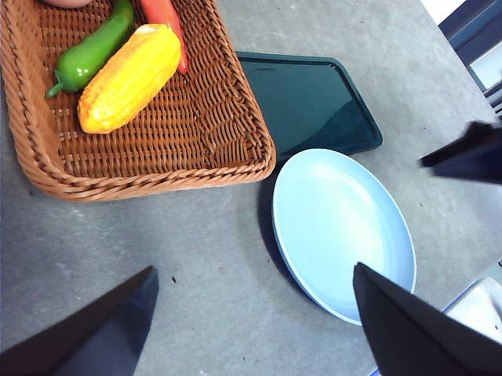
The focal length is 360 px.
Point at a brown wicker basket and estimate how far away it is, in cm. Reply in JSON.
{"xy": [157, 180], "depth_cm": 25.2}
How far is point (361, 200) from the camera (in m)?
0.456
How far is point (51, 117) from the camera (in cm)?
28.5
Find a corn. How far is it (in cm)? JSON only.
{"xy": [129, 77], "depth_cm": 29.2}
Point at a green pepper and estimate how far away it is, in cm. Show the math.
Pixel: (89, 53)
Endpoints: (81, 42), (104, 63)
Size in the image = √((104 - 81)² + (63 - 42)²) = 31 px
Actual size ≈ 2.5 cm
Distance from the camera = focal length · actual size / size in the image = 360 · 2.5 / 31 = 29.0 cm
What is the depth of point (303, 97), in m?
0.495
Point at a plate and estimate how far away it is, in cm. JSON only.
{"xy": [341, 226], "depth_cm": 41.5}
